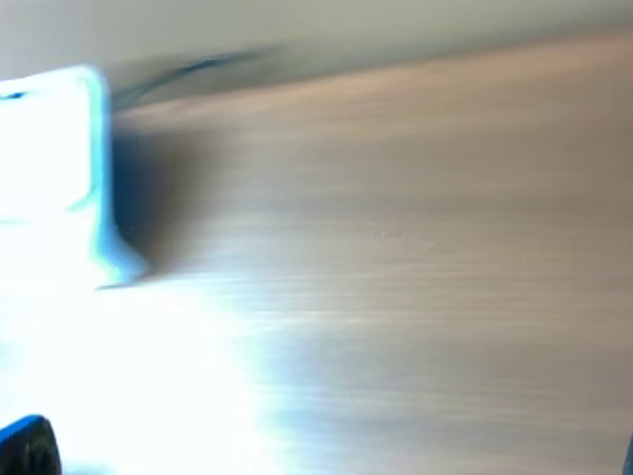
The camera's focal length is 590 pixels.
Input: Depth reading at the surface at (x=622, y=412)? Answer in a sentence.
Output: In camera coordinates, the surface at (x=622, y=412) has a depth of 26.5cm.
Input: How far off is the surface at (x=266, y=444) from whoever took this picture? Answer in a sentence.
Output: Judging by eye, the surface at (x=266, y=444) is 33.0cm from the camera.
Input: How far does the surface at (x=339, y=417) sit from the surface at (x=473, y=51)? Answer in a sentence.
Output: The direct distance between the surface at (x=473, y=51) and the surface at (x=339, y=417) works out to 23.4cm.
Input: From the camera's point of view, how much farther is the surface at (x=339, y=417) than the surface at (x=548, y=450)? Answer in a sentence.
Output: The surface at (x=339, y=417) is more remote from the camera than the surface at (x=548, y=450) by 4.7cm.
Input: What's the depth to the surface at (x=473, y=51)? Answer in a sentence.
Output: The image puts the surface at (x=473, y=51) at a depth of 36.3cm.
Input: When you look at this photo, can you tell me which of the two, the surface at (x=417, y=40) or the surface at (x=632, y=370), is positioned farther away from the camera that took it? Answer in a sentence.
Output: In this photo, of the surface at (x=417, y=40) and the surface at (x=632, y=370), the more distant one is the surface at (x=417, y=40).
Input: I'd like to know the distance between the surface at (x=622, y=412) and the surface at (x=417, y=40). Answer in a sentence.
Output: A straight line from the surface at (x=622, y=412) to the surface at (x=417, y=40) would be 25.4cm long.
